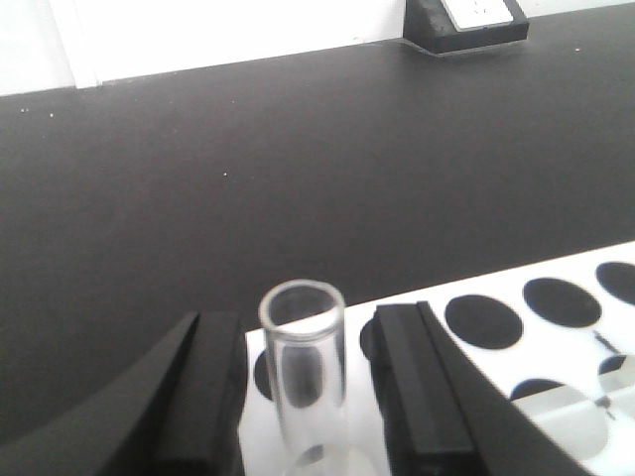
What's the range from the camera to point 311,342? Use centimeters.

I'd estimate 9.9 cm.

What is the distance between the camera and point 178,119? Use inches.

Somewhere near 19.8 in.

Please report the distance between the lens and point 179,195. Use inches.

Depth: 15.1 in.

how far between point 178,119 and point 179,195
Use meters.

They're about 0.148 m apart.

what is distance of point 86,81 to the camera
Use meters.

0.583 m or so.

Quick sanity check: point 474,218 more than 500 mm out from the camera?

no

